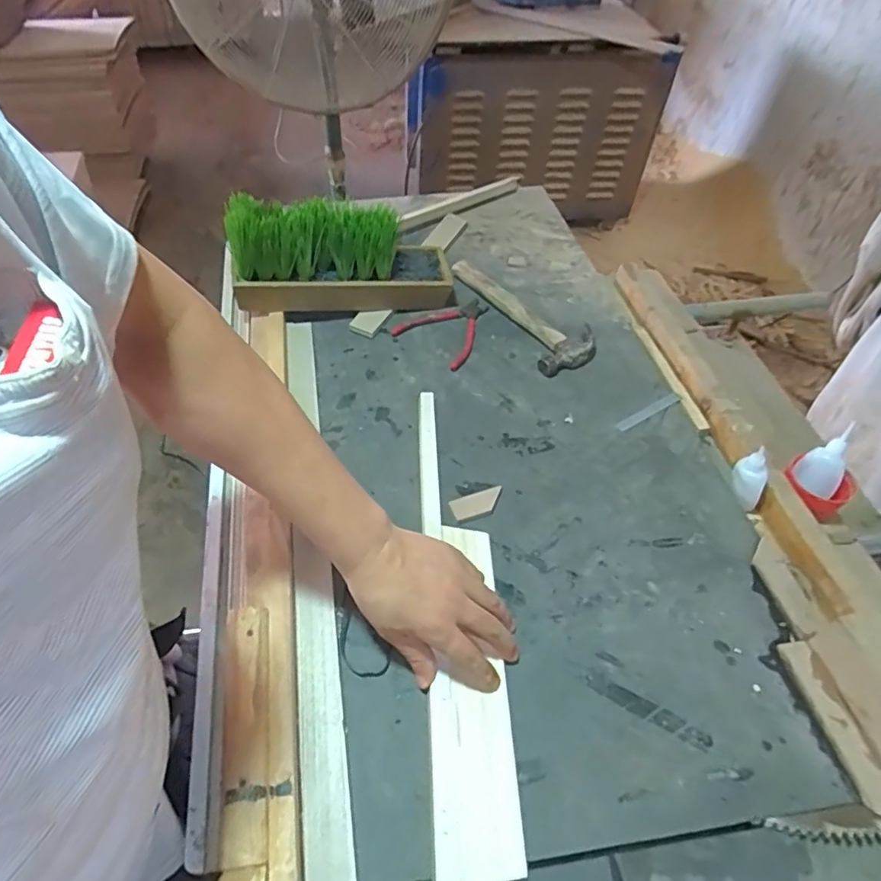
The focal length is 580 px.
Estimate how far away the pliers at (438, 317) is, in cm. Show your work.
Opposite edges: (393, 325), (463, 364)
Actual size across the view ~ 11.7 cm
Size in pixels = sqrt((463 - 393)**2 + (364 - 325)**2) = 80 px
Depth = focal length * actual size / size in pixels = 580 * 11.7 / 80 = 84.8 cm
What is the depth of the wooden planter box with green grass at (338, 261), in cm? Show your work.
Opposite edges: (227, 254), (444, 254)
Actual size across the view ~ 30.3 cm
Size in pixels = 444 - 227 = 217 px
Depth = focal length * actual size / size in pixels = 580 * 30.3 / 217 = 81.0 cm
